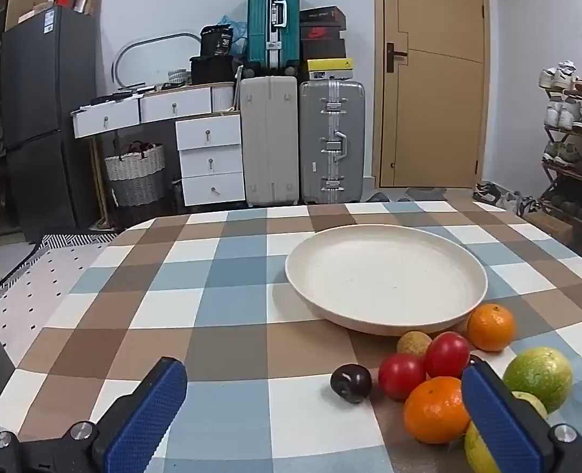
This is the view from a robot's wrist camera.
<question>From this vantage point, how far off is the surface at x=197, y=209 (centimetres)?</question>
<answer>roughly 178.8 centimetres</answer>
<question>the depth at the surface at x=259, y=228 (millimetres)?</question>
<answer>roughly 472 millimetres</answer>
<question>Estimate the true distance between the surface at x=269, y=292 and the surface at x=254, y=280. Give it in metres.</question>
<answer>roughly 0.030 metres</answer>
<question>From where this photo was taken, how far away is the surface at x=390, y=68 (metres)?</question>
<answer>roughly 1.947 metres</answer>
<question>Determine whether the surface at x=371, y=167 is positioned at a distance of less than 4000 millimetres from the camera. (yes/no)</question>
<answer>yes</answer>
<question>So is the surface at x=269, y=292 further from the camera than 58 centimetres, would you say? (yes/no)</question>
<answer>no</answer>
